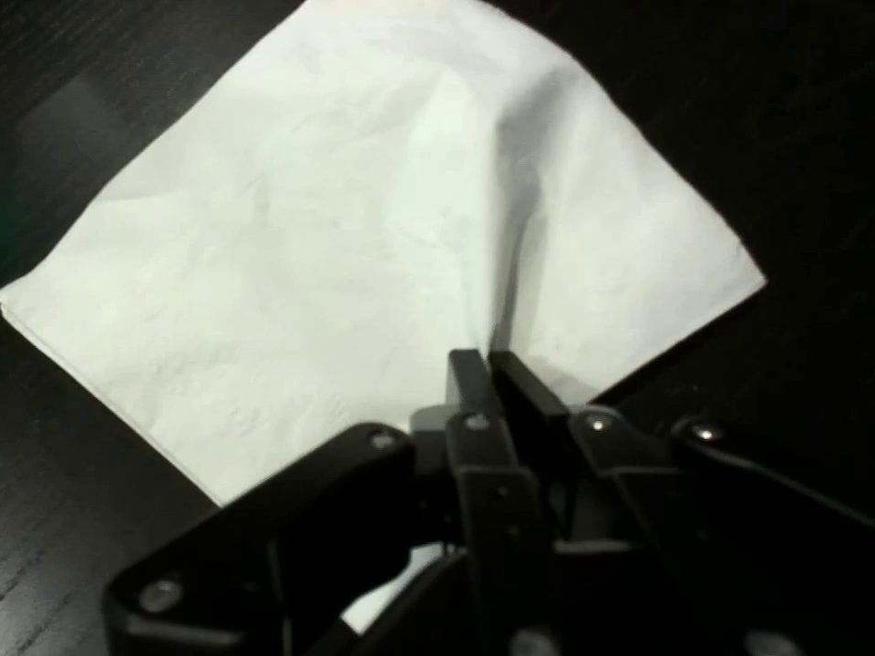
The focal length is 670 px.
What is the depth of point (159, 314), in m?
0.19
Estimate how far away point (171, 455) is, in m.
0.18
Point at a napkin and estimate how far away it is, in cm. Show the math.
Location: (405, 201)
Opposite edges: (181, 470), (596, 83)
Size in the image = sqrt((596 - 181)**2 + (470 - 83)**2) = 567 px
Physical size ~ 16.4 cm
Depth = focal length * physical size / size in the image = 670 * 16.4 / 567 = 19.4 cm
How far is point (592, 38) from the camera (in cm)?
20.8
